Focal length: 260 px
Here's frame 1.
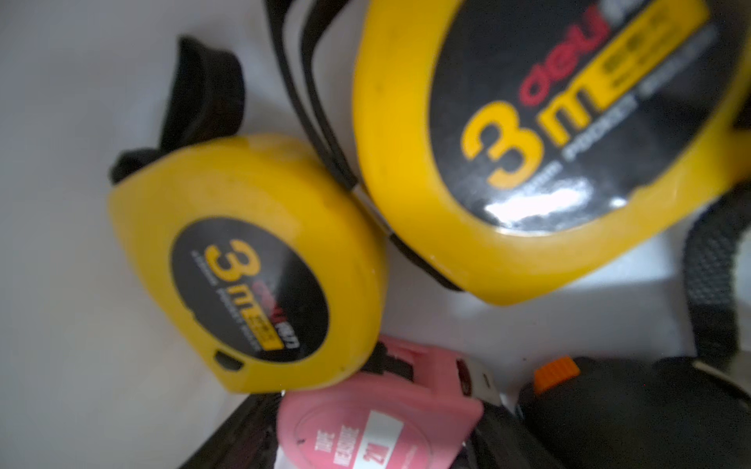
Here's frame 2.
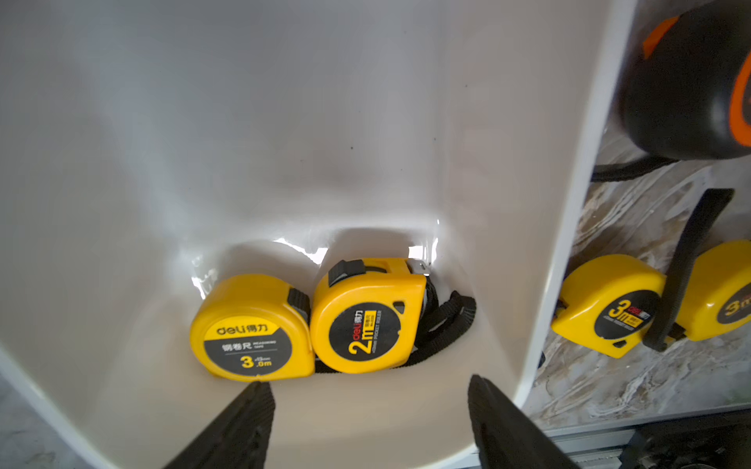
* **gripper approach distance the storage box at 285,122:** 6.0 cm
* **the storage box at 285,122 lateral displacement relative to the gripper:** left: 3.7 cm
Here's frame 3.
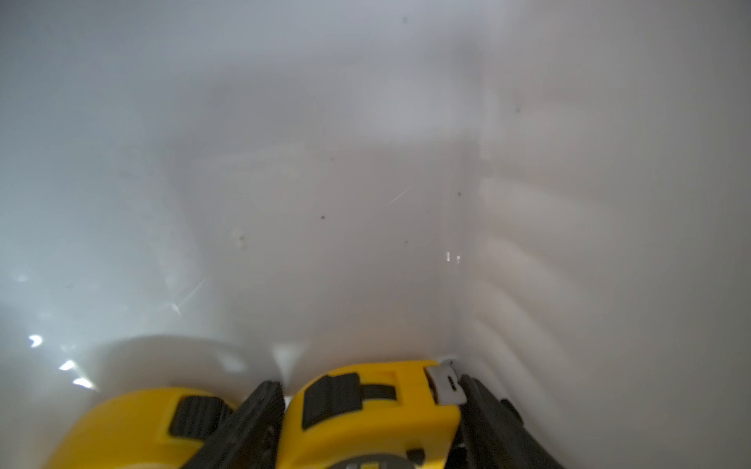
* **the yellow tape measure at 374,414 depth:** 7.2 cm
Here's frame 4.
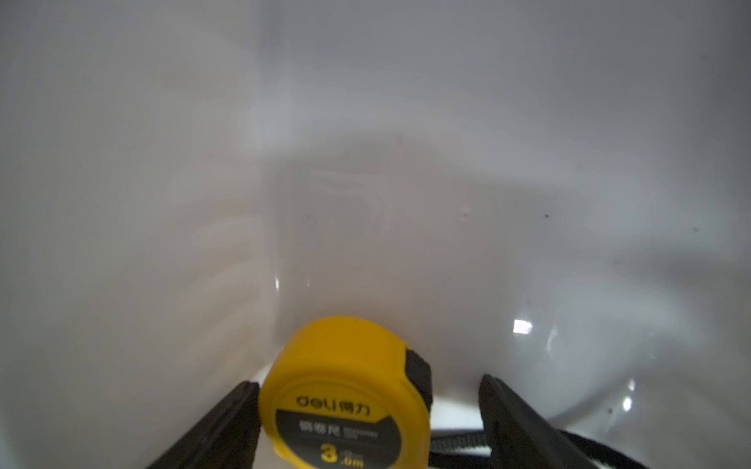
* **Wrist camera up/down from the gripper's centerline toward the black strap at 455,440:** down
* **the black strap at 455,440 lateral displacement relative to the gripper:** right: 3.3 cm
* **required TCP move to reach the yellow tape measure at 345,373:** left: 0.7 cm / up: 2.5 cm / back: 1.2 cm
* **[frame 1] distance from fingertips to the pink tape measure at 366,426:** 2.4 cm
